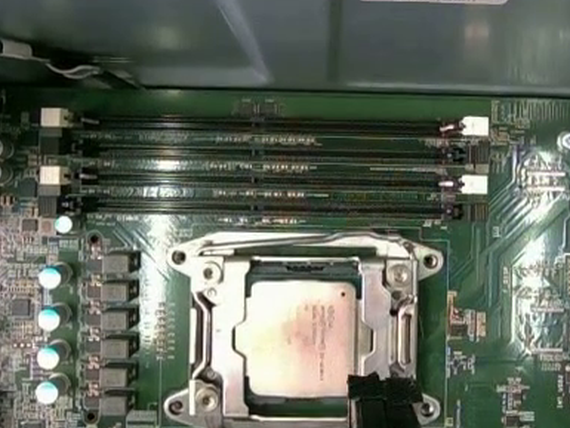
Q: What's the z-distance of the spot at column 369, row 216 from the camera?
A: 21.8 cm.
Q: What distance is the cpu cover at pixel column 401, row 320 from the camera at?
A: Depth: 21.4 cm.
Q: Please tell me the depth of the spot at column 52, row 385 as seen from the camera.
A: 22.3 cm or so.
Q: How far into the scene is the spot at column 132, row 61, counting from the camera?
A: The spot at column 132, row 61 sits about 19.9 cm away.
Q: The spot at column 382, row 362 and the cpu cover at pixel column 401, row 320: distance?
A: 1.7 cm or so.
Q: How far does the spot at column 535, row 142 lie from the point of view of this shot?
A: 21.4 cm, roughly.
Q: Give the depth of the spot at column 510, row 335 relative to the camera.
A: Its depth is about 21.8 cm.
Q: How do the spot at column 367, row 3 and the spot at column 382, row 362 compare, which is closer to the camera?
A: Going with the spot at column 367, row 3.
